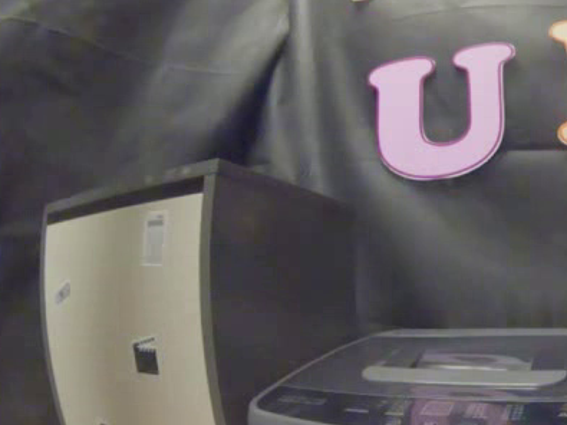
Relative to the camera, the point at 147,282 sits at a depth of 46 centimeters.
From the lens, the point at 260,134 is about 102 centimeters away.
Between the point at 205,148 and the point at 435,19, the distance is 54 centimeters.
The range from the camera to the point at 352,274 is 66 centimeters.
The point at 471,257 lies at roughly 74 centimeters from the camera.
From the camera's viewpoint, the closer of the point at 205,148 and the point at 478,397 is the point at 478,397.
